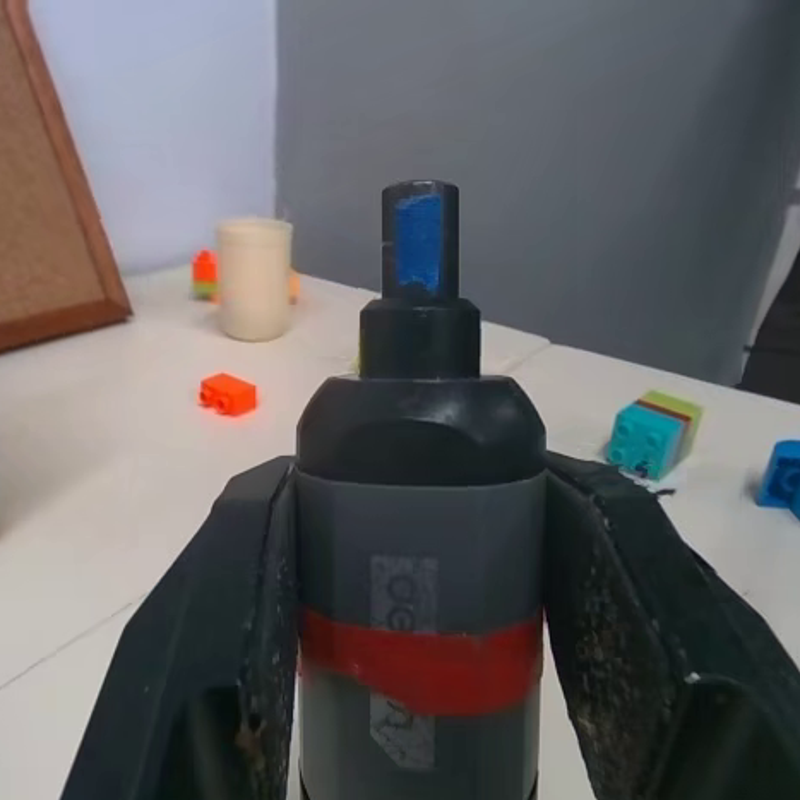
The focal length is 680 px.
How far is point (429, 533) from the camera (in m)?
0.08
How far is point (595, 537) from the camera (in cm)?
7.4
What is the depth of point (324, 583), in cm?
8.5
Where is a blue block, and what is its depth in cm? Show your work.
Position in the image: (644, 441)
Edge pixels: (611, 431), (678, 453)
Apparent size = √((678 − 611)² + (453 − 431)²) = 71 px
Physical size ≈ 3.7 cm
Distance = focal length × physical size ÷ apparent size = 680 × 3.7 ÷ 71 = 35.4 cm
